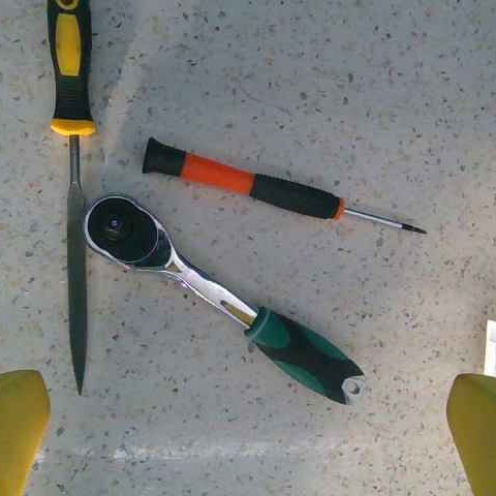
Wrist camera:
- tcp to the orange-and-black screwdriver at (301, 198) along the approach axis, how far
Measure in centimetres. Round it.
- Approx. 11 centimetres.
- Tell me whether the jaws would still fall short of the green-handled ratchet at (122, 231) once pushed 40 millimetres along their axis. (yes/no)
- Yes
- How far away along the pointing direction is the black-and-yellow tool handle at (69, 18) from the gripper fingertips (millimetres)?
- Estimated 109 millimetres.
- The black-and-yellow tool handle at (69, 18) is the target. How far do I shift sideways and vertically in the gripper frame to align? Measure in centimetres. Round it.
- It's 7 centimetres to the left and 8 centimetres up.
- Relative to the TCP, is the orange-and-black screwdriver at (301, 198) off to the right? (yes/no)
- Yes
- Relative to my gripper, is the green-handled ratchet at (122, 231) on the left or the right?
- I'm going with left.
